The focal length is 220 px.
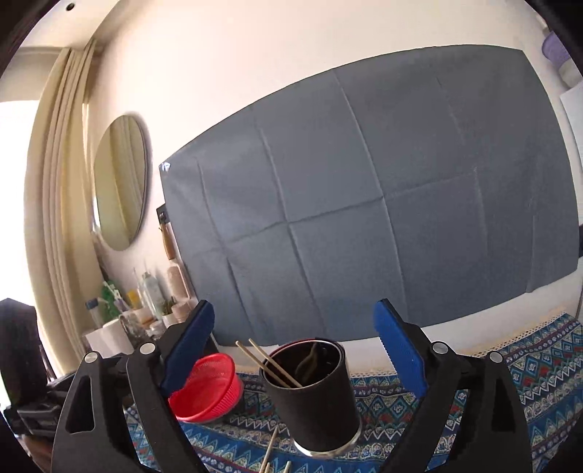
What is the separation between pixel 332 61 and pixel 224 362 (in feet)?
2.298

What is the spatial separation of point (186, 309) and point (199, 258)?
0.604 ft

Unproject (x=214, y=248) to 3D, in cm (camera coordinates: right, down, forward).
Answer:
(-20.6, 1.7, 58.3)

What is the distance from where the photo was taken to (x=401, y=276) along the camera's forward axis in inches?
16.52

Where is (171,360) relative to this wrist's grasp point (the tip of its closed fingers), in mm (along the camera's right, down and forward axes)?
(-45, 7, -63)

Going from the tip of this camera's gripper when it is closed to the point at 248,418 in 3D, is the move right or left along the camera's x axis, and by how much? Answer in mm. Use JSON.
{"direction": "left", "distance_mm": 81}

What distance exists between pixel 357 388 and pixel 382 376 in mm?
53

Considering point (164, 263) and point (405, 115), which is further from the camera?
point (164, 263)

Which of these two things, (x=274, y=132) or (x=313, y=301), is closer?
(x=274, y=132)

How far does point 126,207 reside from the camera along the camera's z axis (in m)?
0.709

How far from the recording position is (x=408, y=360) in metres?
0.069

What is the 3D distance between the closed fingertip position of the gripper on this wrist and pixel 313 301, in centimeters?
39.3

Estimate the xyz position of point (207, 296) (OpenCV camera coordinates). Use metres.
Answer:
(-0.255, 0.166, 0.639)

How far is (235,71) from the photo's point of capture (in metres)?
0.457

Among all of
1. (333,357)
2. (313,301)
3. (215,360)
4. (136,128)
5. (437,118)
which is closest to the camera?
(333,357)

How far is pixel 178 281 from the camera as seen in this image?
64.3cm

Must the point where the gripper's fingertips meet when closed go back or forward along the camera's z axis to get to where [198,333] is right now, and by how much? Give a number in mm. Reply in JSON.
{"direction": "back", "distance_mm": 39}

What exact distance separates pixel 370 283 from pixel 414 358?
15.89 inches

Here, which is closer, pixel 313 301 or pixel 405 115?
pixel 405 115

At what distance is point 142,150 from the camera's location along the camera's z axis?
61.2 centimetres

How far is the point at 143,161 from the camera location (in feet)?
2.032

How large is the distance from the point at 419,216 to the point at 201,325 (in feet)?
1.384

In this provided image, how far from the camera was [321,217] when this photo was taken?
458 mm

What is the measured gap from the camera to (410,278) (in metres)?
0.414

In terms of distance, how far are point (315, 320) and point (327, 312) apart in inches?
1.55

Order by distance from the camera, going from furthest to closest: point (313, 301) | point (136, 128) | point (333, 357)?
point (136, 128)
point (313, 301)
point (333, 357)

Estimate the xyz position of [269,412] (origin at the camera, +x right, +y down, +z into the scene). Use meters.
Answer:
(-0.041, 0.321, 0.332)
